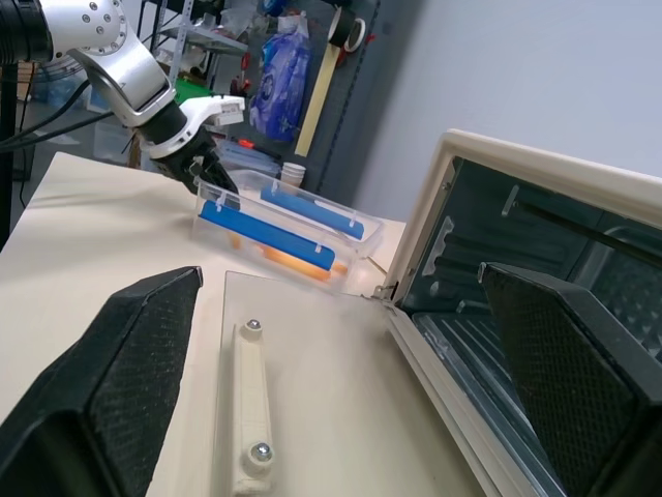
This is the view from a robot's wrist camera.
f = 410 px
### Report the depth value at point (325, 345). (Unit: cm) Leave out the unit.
34.2

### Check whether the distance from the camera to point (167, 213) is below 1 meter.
Yes.

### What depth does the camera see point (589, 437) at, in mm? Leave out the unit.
64

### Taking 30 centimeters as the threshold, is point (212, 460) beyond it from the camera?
No.

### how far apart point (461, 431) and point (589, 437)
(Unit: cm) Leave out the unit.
20.9

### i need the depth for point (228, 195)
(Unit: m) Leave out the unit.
0.425

